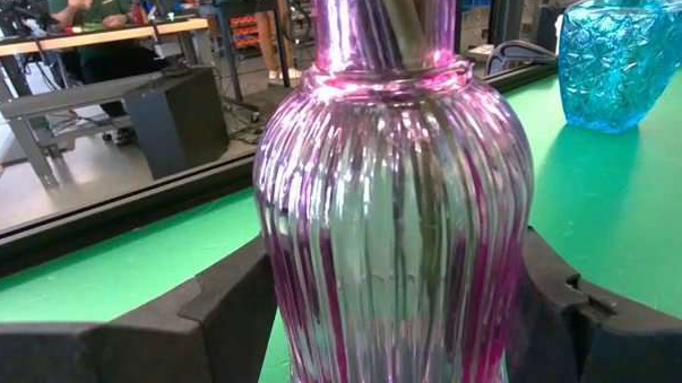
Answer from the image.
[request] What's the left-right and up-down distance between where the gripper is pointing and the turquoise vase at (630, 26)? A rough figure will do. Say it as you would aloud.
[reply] eighteen centimetres right; seven centimetres up
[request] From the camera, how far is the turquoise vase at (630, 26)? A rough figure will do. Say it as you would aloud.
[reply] twenty-four centimetres
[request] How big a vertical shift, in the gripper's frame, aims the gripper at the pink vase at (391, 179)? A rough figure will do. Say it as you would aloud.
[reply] three centimetres up
